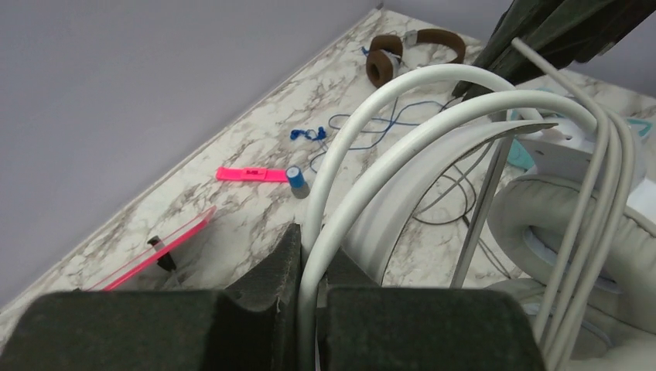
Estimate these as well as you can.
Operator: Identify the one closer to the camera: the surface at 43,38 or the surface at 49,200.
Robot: surface at 43,38
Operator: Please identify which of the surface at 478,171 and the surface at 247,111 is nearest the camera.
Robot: surface at 478,171
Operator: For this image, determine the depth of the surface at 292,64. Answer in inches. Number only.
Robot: 32.1
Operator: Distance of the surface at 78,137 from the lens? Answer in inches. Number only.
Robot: 22.2
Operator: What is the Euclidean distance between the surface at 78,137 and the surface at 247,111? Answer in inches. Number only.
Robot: 13.1
